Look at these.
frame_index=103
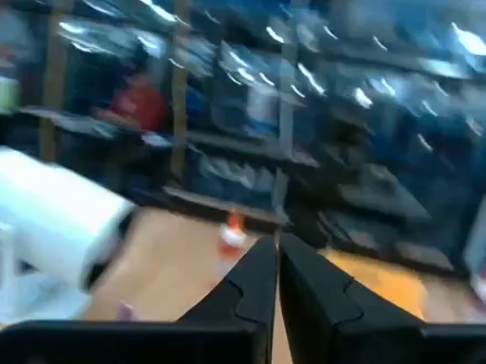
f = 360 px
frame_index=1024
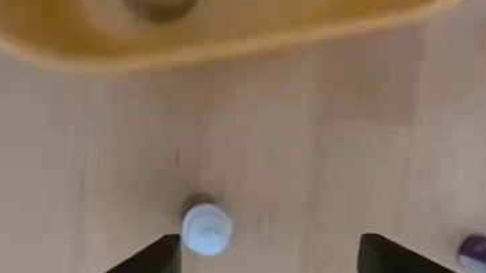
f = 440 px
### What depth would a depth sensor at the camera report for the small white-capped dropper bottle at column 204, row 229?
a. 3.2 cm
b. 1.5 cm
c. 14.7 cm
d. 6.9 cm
c. 14.7 cm

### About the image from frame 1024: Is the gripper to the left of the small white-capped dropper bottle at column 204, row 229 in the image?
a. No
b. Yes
a. No

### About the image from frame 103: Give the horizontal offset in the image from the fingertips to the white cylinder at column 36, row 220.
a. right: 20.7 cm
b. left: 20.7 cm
b. left: 20.7 cm

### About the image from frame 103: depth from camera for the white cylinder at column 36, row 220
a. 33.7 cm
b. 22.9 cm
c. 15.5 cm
a. 33.7 cm

